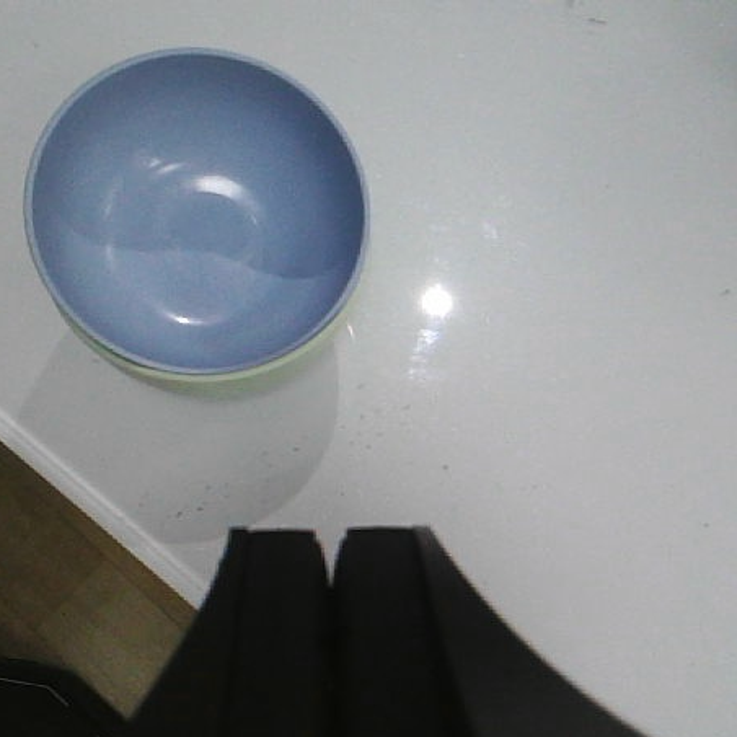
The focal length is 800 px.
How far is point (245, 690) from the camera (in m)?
0.080
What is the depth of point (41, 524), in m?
1.097
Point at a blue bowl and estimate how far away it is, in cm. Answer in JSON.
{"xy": [196, 194], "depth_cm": 38.2}
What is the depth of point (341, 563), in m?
0.106
